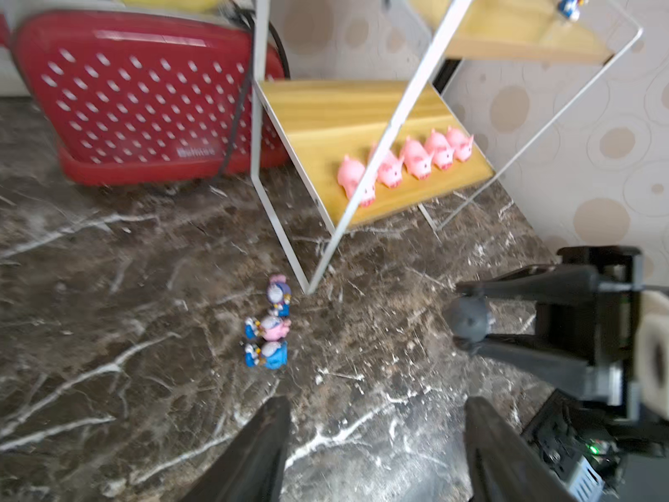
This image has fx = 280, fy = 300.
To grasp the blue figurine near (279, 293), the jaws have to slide left.
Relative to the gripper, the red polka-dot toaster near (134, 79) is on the left.
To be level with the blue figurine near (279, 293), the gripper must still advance twenty-four centimetres.
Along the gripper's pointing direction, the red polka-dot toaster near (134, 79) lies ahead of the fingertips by twenty-six centimetres.
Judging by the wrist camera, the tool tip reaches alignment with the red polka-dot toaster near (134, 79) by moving up.
